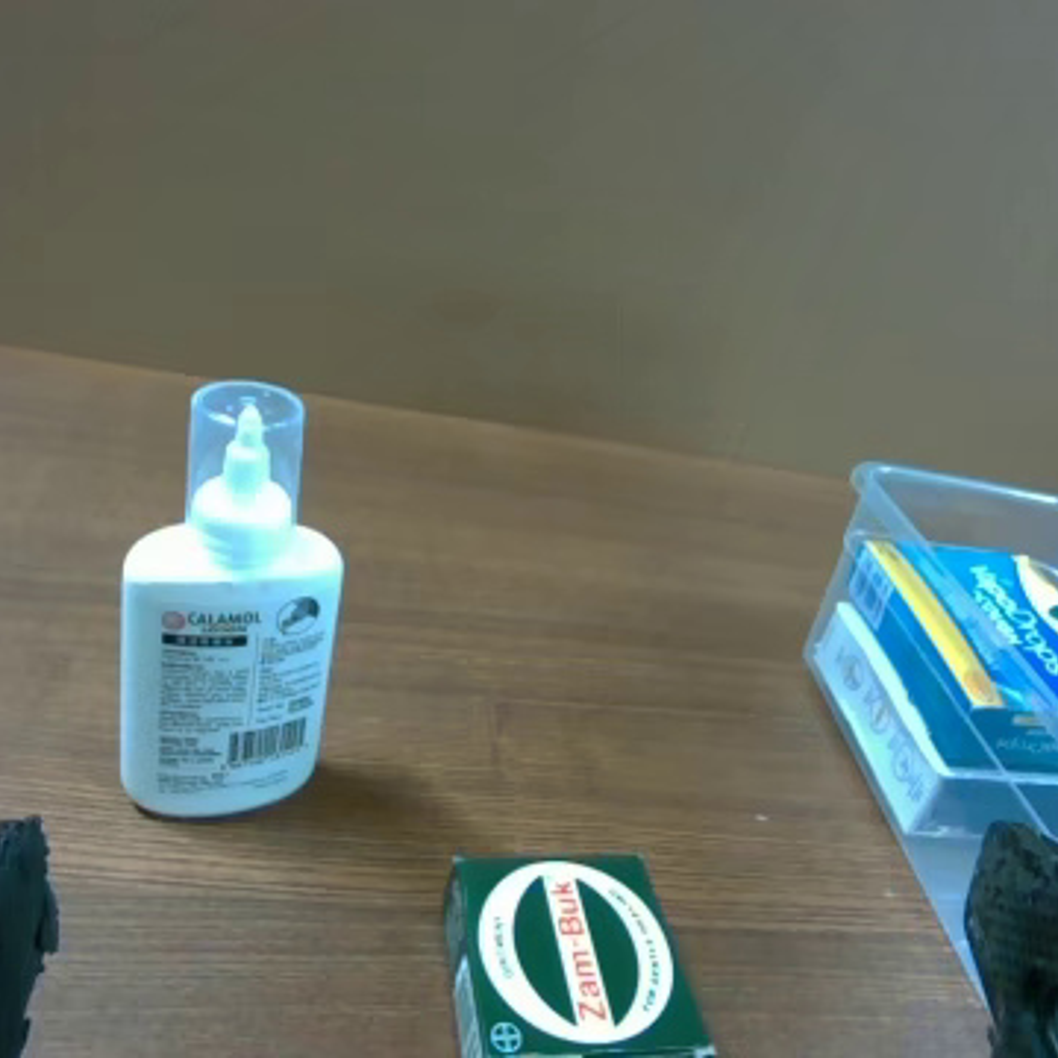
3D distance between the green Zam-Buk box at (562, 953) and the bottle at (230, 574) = 5 inches
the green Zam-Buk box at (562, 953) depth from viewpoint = 10 inches
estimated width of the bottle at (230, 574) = 2 inches
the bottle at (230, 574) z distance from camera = 10 inches
